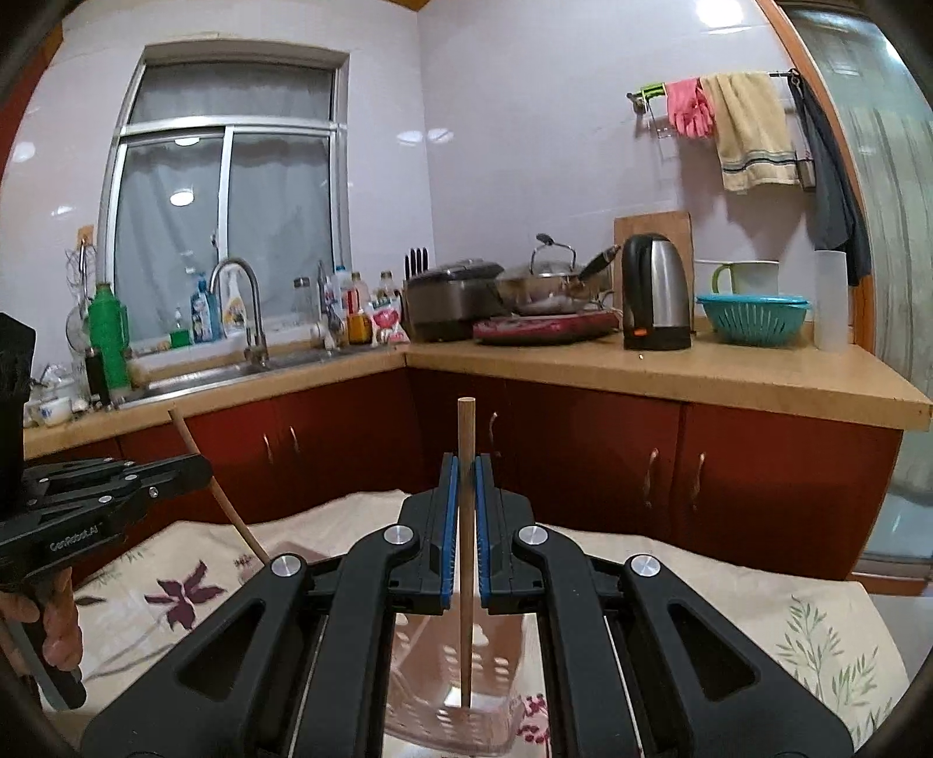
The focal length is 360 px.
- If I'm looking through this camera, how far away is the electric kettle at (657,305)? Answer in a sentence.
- The distance between the lens and the electric kettle at (657,305) is 60.1 cm.
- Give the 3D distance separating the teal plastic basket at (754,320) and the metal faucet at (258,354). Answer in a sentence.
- Taking depth into account, the teal plastic basket at (754,320) and the metal faucet at (258,354) are 139.8 cm apart.
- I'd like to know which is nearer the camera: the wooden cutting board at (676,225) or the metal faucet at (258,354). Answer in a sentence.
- Comparing the wooden cutting board at (676,225) and the metal faucet at (258,354), the smaller distance from the camera belongs to the wooden cutting board.
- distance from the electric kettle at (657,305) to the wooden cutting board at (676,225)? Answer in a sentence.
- The distance from the electric kettle at (657,305) to the wooden cutting board at (676,225) is 44.7 cm.
